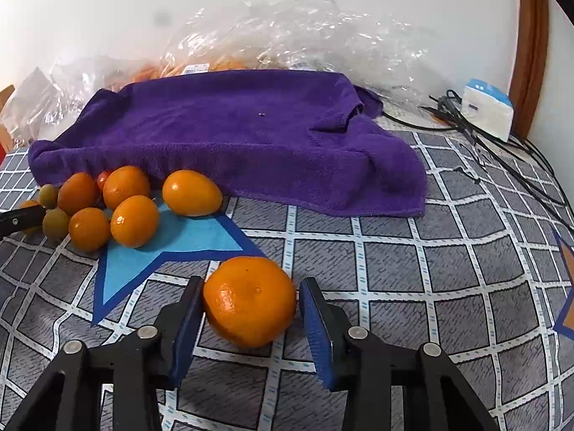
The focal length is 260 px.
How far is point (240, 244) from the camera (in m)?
0.157
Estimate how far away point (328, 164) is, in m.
0.154
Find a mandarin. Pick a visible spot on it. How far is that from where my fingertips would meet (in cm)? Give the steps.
Where the fingertips would meet: pixel (255, 289), depth ≈ 12.9 cm
Mandarin: pixel (249, 300), depth ≈ 9.8 cm
Forward = object depth − fingertip depth = 9.8 − 12.9 = -3.1 cm
Right of the fingertips ≈ -0.3 cm
Down from the fingertips ≈ -0.4 cm
Total distance = √(forward² + right² + down²) = √((-3.1)² + (-0.3)² + (-0.4)²) = 3.1 cm
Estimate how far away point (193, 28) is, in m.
0.357
